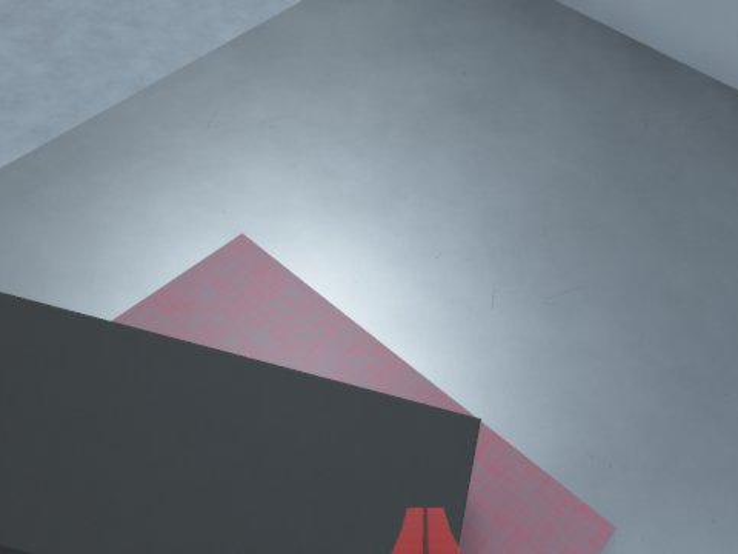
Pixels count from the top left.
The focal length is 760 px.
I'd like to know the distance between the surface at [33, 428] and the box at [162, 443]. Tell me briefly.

About 2.0 inches apart.

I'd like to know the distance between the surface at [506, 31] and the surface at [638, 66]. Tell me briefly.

About 4.4 inches apart.

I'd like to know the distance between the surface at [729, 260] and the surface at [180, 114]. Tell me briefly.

About 14.7 inches apart.

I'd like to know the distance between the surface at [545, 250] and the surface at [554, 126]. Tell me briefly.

About 4.9 inches apart.

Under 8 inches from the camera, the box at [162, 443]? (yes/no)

no

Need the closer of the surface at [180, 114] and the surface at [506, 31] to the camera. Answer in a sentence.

The surface at [180, 114] is closer to the camera.

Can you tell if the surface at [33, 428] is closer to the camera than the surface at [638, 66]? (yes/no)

yes

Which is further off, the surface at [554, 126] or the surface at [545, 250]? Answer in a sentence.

The surface at [554, 126] is the more distant one.

